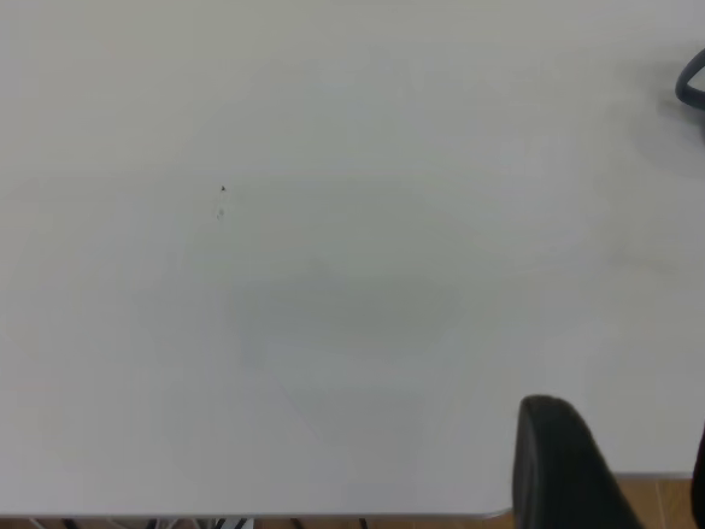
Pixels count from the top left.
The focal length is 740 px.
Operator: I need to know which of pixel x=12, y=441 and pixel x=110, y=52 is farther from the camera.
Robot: Pixel x=110, y=52.
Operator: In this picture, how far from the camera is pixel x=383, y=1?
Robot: 65.3 cm.
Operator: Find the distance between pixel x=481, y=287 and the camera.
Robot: 52.3 cm.
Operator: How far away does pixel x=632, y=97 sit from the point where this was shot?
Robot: 59.6 cm.
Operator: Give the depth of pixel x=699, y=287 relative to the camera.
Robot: 51.7 cm.
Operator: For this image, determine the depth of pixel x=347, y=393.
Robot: 49.2 cm.
